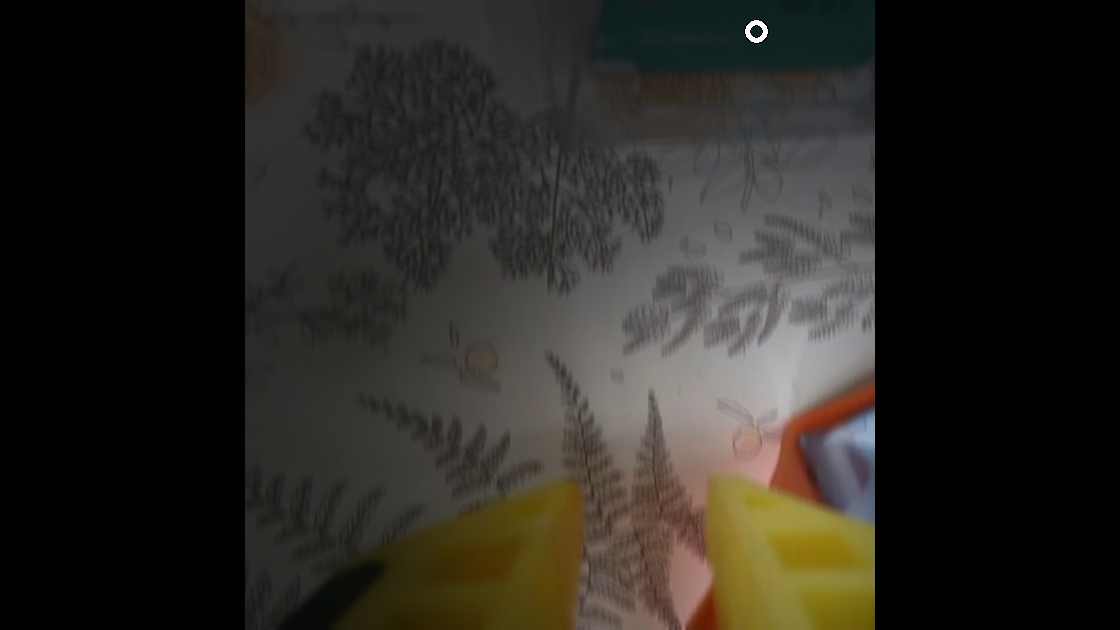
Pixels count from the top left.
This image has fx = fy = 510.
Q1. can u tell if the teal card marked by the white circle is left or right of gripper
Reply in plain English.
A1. Should be right.

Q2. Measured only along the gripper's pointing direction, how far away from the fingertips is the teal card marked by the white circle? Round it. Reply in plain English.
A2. Roughly 0.08m ahead of the tips.

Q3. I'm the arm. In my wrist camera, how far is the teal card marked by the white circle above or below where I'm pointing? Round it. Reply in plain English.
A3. It's 0.08m up.

